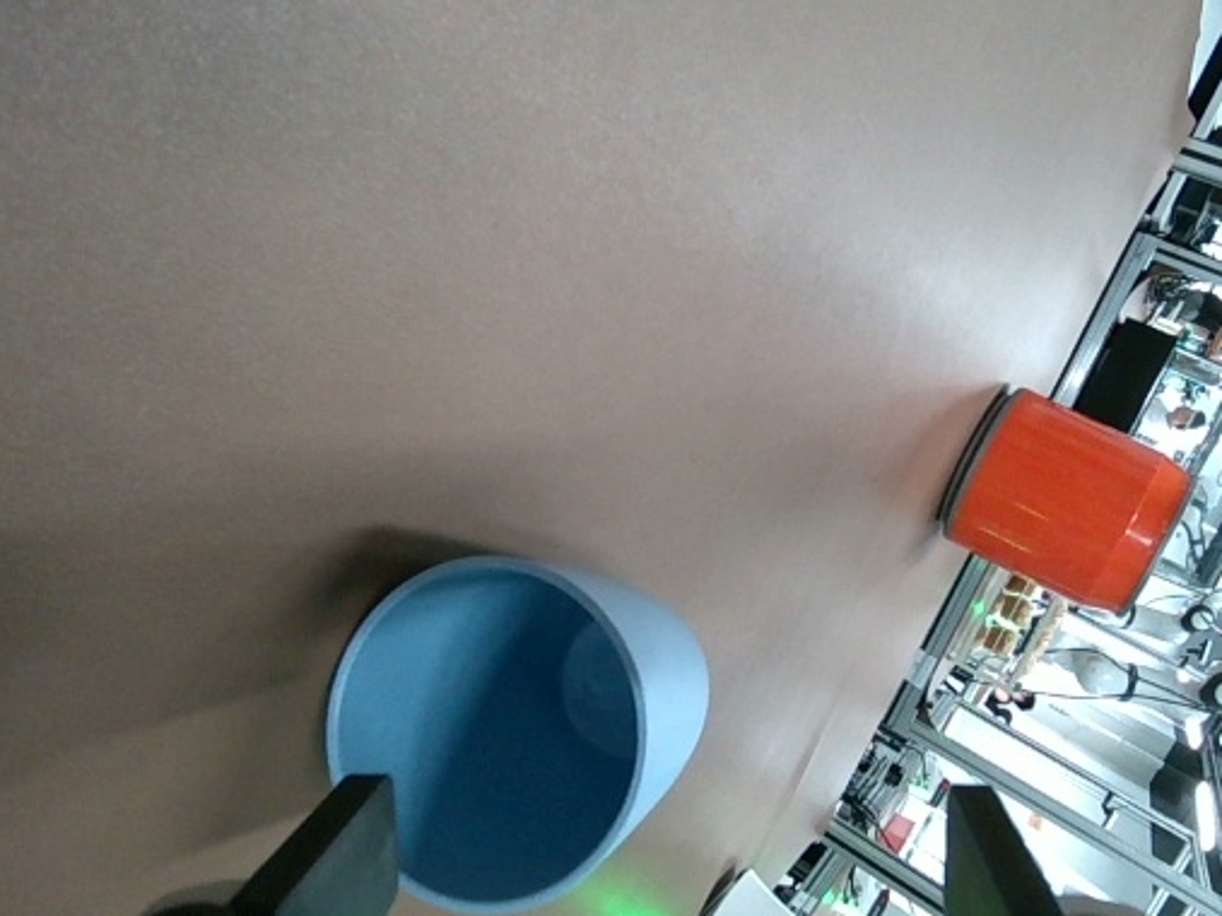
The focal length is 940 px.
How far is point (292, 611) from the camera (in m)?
0.200
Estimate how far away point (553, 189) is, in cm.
21.0
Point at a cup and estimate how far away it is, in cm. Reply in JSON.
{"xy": [519, 726], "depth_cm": 29.0}
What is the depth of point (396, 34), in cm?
15.6
